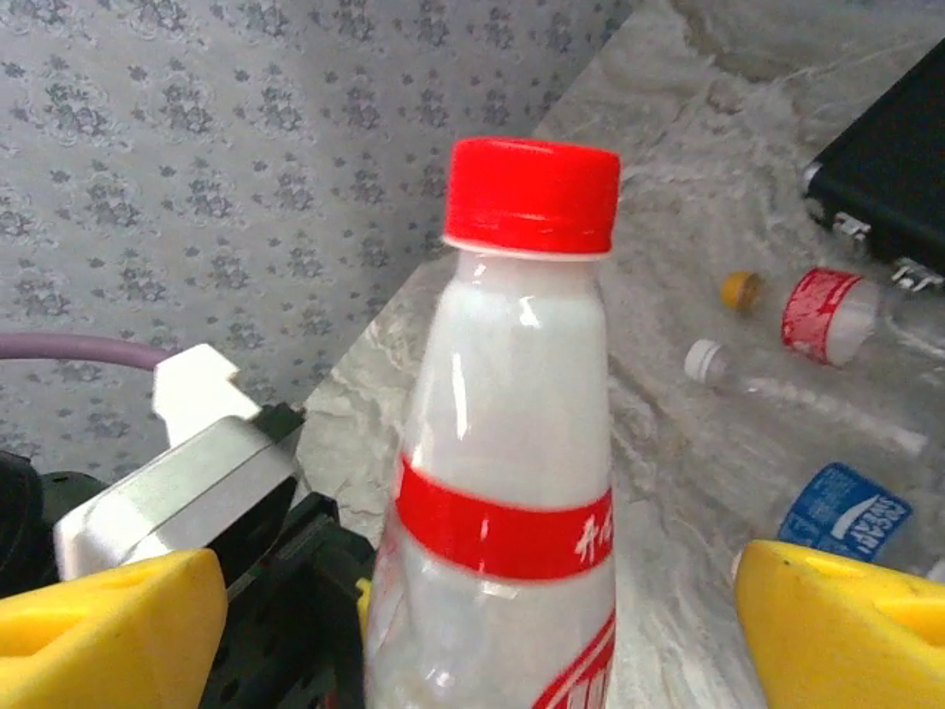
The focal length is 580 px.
Would shoving the black box at [886, 161] rightward bring it closer to the middle of the picture?
=> no
To centre the black box at [886, 161] in the photo, should the camera be panned left or right?
=> right
